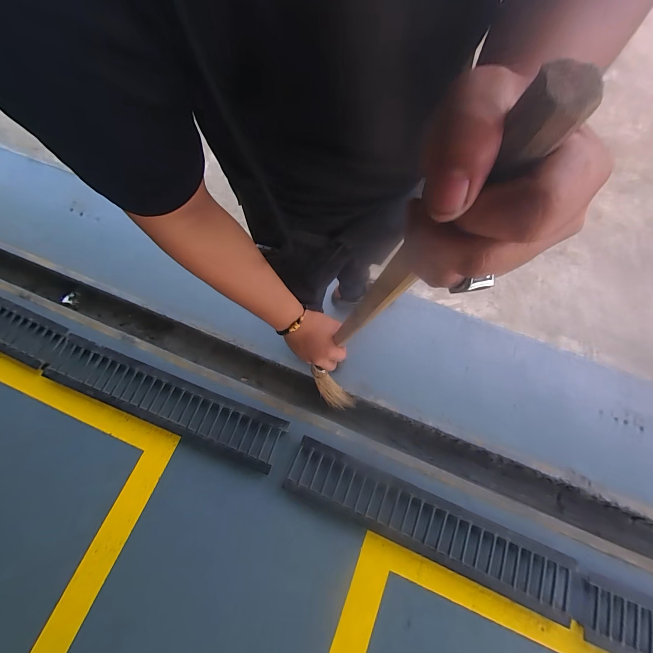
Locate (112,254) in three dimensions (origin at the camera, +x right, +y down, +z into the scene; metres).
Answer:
(-0.966, -0.325, 1.368)

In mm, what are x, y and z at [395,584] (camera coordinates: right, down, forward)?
(226, 842, 992)

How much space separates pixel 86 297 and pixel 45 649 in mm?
1239

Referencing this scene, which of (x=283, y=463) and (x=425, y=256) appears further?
(x=283, y=463)

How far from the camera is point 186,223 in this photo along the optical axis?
34.4 cm

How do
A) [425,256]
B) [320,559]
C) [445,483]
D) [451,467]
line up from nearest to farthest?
[425,256], [320,559], [445,483], [451,467]

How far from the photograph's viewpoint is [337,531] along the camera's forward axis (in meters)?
1.02

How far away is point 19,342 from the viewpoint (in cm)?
116.8

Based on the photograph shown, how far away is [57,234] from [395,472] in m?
1.76

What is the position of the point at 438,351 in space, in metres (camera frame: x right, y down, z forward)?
(0.475, 0.104, 1.282)

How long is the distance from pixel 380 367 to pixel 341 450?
0.37 m

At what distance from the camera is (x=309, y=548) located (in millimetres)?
983

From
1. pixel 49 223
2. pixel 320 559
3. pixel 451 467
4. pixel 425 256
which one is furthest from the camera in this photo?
pixel 49 223

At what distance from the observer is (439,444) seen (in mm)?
1236

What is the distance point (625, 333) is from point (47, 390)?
7.871ft

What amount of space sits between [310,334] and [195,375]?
848 millimetres

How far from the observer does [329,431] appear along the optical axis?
1.14m

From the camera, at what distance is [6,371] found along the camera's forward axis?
1161 millimetres

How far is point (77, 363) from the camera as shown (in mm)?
1181

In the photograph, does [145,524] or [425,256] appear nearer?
[425,256]

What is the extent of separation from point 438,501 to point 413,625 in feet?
1.22

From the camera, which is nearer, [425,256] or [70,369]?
[425,256]

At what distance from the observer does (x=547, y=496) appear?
1149mm
